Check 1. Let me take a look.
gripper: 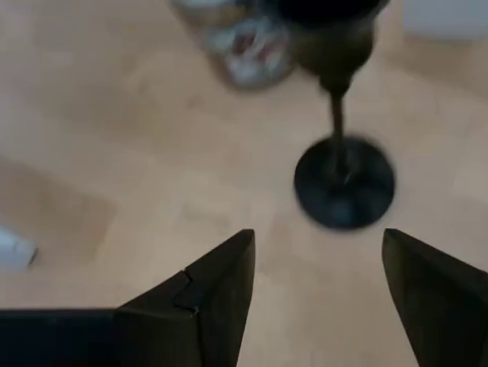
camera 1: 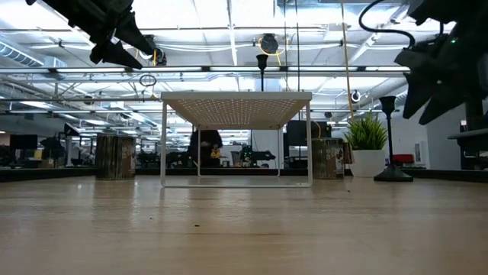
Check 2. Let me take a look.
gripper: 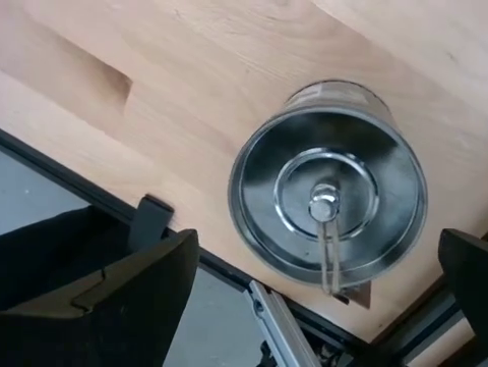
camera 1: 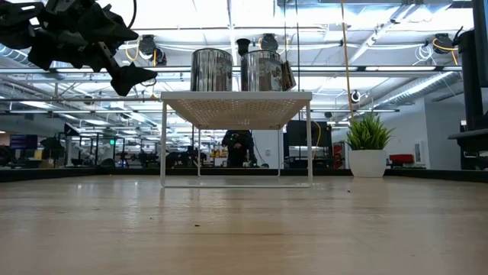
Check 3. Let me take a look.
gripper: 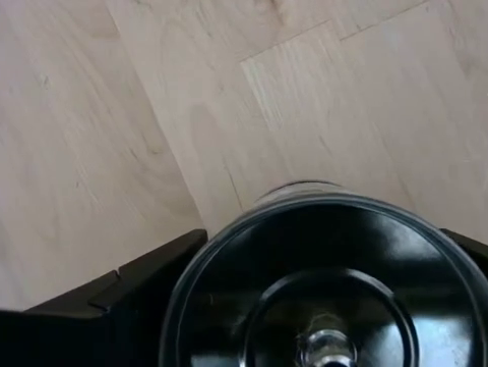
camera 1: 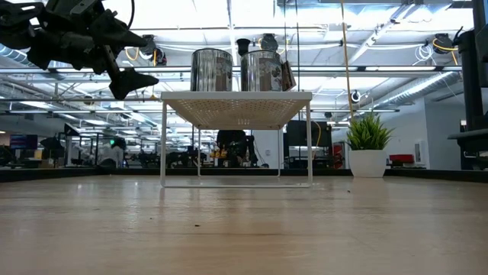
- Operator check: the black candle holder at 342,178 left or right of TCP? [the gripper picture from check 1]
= right
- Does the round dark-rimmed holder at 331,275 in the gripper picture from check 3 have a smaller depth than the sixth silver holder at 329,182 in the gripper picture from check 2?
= yes
